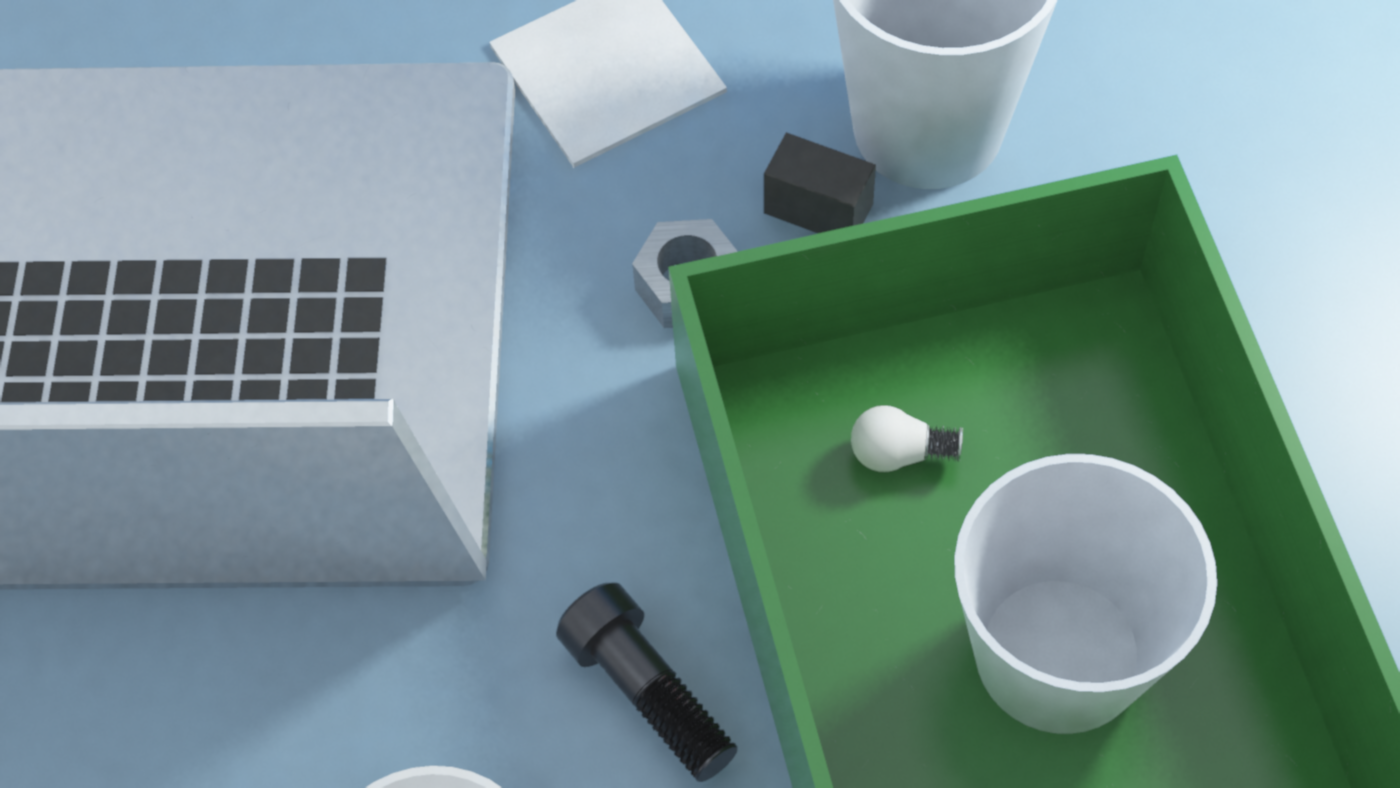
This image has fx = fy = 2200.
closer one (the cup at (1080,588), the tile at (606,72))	the cup
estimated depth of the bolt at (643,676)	79.6 cm
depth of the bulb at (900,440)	83.9 cm
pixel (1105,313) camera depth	89.0 cm
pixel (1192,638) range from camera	73.9 cm
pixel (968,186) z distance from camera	92.5 cm
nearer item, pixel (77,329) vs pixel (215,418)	pixel (215,418)
